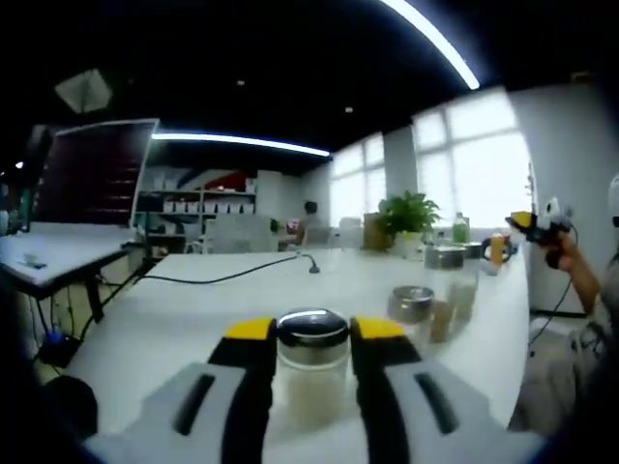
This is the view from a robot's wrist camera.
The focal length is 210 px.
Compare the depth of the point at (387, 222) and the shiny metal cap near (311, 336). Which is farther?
The point at (387, 222)
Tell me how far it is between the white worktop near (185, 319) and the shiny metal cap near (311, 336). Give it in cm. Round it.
27 centimetres
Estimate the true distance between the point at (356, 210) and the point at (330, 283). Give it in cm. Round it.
360 centimetres
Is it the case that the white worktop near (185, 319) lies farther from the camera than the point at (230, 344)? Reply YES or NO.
YES
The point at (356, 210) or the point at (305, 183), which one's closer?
The point at (356, 210)
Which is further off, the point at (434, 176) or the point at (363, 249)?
The point at (434, 176)
